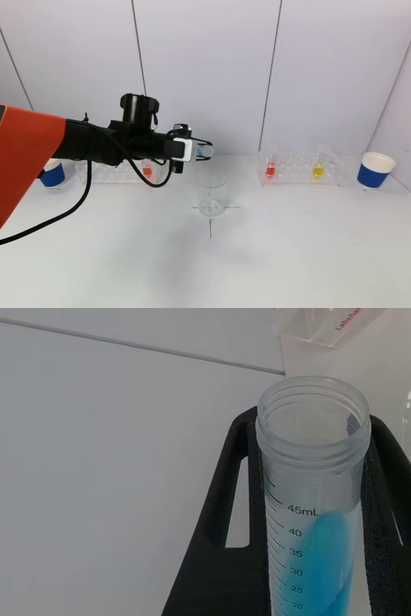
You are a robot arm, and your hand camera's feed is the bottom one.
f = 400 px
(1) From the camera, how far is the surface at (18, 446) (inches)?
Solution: 13.5 in
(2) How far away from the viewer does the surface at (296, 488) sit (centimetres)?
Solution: 10.7 cm
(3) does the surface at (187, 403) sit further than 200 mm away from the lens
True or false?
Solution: true
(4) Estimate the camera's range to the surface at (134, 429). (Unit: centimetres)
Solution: 38.0 cm
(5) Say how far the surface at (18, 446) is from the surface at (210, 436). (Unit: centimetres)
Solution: 16.2 cm
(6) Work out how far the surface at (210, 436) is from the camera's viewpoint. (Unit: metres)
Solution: 0.403 m
